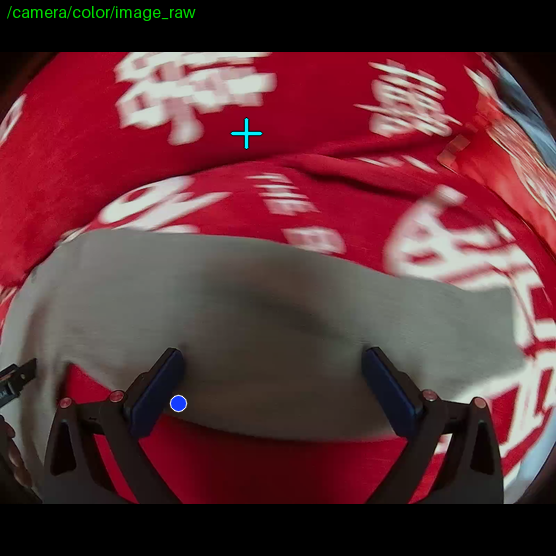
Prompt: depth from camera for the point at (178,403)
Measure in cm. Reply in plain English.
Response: Along the camera's viewing axis, the point at (178,403) is 10.5 cm out.

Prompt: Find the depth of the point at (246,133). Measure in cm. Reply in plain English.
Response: From the viewpoint of this photo, the point at (246,133) is 21.2 cm away.

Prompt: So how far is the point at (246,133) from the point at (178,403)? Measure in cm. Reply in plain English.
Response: The straight-line distance between the point at (246,133) and the point at (178,403) is 28.2 cm.

